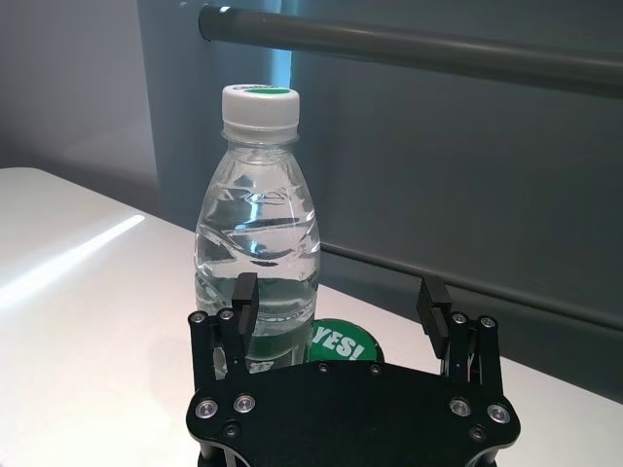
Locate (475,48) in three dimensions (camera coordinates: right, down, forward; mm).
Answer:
(207, -243, 487)

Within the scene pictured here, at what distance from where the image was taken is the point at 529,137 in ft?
2.28

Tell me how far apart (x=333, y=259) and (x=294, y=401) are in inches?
35.36

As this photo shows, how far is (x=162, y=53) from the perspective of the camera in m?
0.50

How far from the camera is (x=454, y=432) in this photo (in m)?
0.10

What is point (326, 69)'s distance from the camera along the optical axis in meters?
0.79

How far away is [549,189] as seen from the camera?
721 millimetres

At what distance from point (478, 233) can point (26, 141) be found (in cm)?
87.0

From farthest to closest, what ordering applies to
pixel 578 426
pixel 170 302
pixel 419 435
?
pixel 170 302
pixel 578 426
pixel 419 435

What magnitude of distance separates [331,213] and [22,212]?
24.16 inches

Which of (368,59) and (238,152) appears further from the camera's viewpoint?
(368,59)

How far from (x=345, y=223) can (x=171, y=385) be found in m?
0.69

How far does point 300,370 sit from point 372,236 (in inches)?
32.46

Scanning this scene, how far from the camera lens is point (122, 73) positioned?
0.50 meters

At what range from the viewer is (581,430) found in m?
0.29

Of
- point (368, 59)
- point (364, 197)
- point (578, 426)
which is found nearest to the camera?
point (578, 426)

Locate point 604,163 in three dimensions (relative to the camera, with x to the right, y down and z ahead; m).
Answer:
(0.511, -0.130, 0.668)

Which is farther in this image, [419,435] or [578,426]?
[578,426]

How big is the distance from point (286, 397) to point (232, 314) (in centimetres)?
5.0

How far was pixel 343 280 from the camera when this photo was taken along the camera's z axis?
102.5 centimetres

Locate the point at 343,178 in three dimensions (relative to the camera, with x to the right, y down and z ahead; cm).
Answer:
(6.7, -13.6, 88.2)

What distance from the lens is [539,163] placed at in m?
0.71

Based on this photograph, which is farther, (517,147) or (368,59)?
(517,147)
